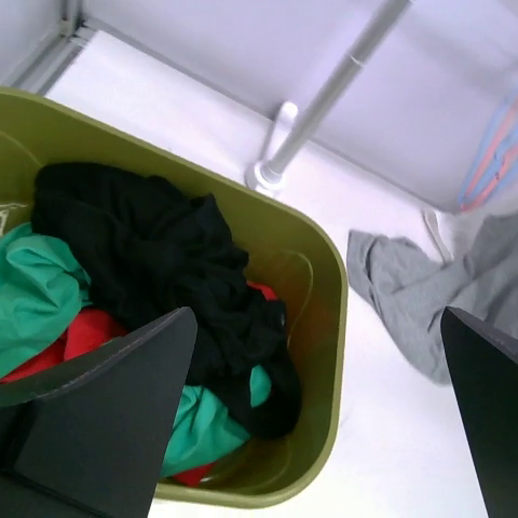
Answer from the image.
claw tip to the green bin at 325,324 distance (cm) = 28.7
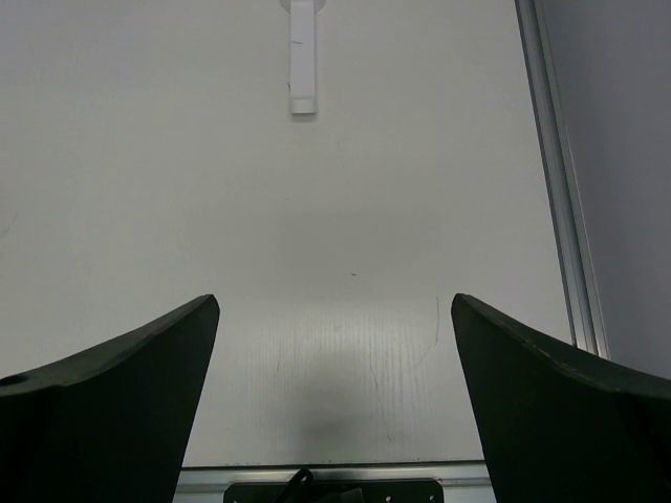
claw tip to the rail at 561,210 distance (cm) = 40.8
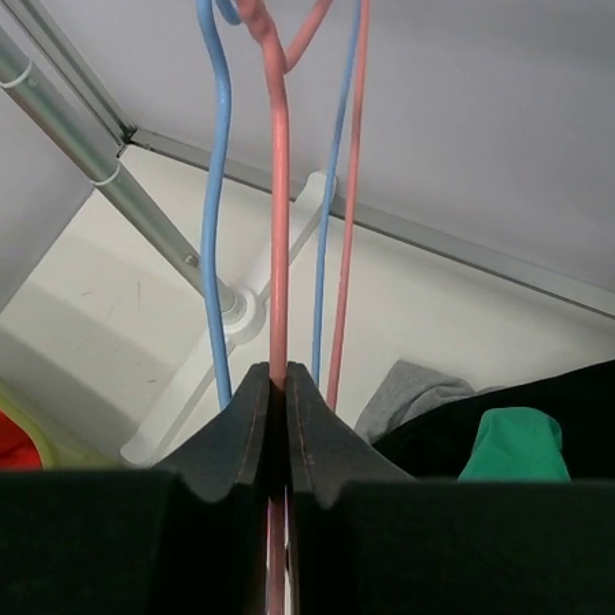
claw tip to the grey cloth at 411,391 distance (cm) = 35.8
